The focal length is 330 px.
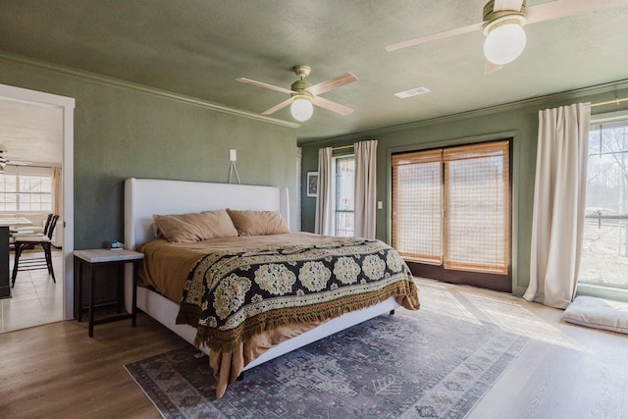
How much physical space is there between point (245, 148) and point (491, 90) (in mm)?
3222

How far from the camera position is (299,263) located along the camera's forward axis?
2.39 metres

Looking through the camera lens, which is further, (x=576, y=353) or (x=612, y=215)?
(x=612, y=215)

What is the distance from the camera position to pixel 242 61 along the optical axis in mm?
3000

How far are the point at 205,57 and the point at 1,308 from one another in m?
3.35

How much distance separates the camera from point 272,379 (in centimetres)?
211

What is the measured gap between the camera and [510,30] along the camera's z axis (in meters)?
1.81

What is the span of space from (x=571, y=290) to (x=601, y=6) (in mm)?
3090

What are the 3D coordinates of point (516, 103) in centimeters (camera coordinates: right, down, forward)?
(257, -134, 414)

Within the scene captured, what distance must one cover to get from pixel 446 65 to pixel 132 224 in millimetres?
3540

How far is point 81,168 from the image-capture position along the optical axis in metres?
3.33

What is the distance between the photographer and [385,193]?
555 centimetres

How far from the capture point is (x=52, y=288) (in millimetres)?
4289

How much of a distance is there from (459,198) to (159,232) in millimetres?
3977

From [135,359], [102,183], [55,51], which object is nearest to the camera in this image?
[135,359]

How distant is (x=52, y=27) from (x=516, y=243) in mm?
5216

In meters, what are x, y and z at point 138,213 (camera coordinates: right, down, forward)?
(-1.90, 0.04, 3.55)

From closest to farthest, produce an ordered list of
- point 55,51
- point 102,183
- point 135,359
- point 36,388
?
point 36,388 → point 135,359 → point 55,51 → point 102,183

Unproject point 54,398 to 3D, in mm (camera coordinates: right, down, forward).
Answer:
(-1485, 1084, 1871)

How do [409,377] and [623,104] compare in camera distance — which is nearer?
[409,377]

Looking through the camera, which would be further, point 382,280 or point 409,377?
point 382,280

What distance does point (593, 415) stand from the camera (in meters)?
1.76

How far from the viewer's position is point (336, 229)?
6.54m
